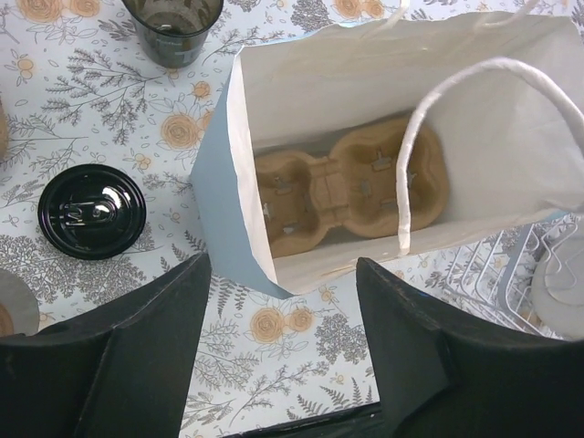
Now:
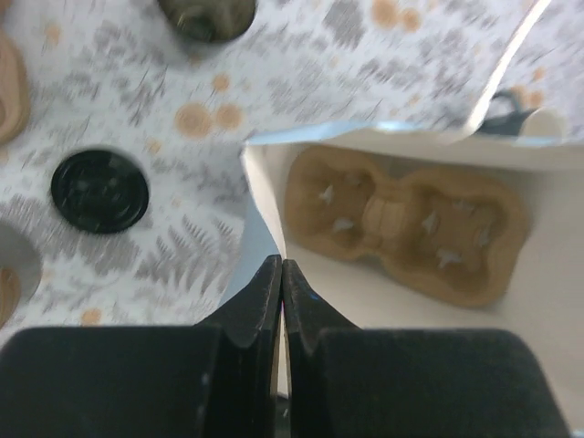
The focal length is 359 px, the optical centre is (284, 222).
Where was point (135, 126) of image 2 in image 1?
[121, 144]
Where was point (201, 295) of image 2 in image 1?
[219, 316]
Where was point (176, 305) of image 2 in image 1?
hidden
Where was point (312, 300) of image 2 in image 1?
on the gripper
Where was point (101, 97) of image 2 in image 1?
[82, 121]
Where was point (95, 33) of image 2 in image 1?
[68, 61]
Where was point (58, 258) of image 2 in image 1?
[56, 299]
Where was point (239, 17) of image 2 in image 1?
[208, 13]
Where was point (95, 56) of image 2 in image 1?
[71, 82]
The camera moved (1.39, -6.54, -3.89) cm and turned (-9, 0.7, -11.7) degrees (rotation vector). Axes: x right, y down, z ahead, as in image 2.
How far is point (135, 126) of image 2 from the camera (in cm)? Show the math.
In image 1: (121, 144)
Lens distortion: small
Corrected for the turn = (121, 144) rotated by (9, -0.7, 11.7) degrees = (133, 47)
Disparity in y = 47 - 126 = -79 px
Pixels from centre = 47 - 222 = -175 px
Depth = (focal length * move down - pixels from centre * move ahead) / disparity = (359 * (-6.54) - (-175) * (-3.89)) / (-79) = (-2347.86 - 680.75) / (-79) = -3028.61 / (-79) = 38.3 cm
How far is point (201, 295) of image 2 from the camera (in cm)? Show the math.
In image 1: (219, 316)
Lens distortion: small
Corrected for the turn = (219, 316) rotated by (9, -0.7, 11.7) degrees = (204, 243)
Disparity in y = 243 - 295 = -52 px
Pixels from centre = 243 - 222 = 21 px
Depth = (focal length * move down - pixels from centre * move ahead) / disparity = (359 * (-6.54) - 21 * (-3.89)) / (-52) = (-2347.86 - (-81.69)) / (-52) = -2266.17 / (-52) = 43.6 cm
